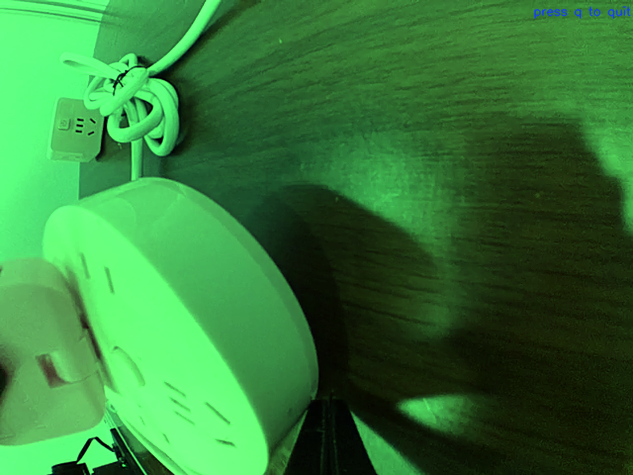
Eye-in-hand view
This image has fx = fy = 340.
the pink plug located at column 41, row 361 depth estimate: 7.0 cm.
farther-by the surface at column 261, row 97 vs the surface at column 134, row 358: 4.1 cm.
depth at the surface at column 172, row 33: 17.7 cm.
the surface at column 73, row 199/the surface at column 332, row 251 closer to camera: The surface at column 332, row 251.
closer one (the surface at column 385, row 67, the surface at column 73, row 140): The surface at column 385, row 67.
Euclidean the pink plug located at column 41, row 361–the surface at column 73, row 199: 50.4 cm.
